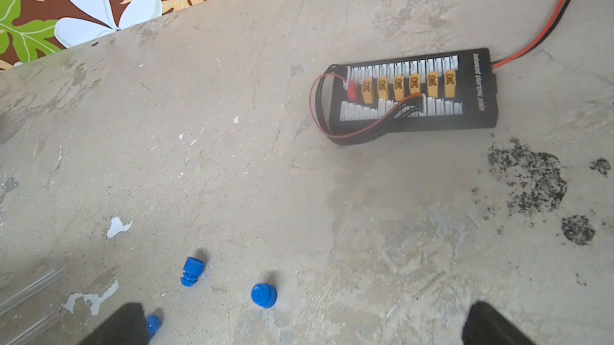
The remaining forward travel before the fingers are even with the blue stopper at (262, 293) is 12 cm.
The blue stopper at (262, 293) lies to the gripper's left.
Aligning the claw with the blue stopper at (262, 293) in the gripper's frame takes 3 cm left and 13 cm down.
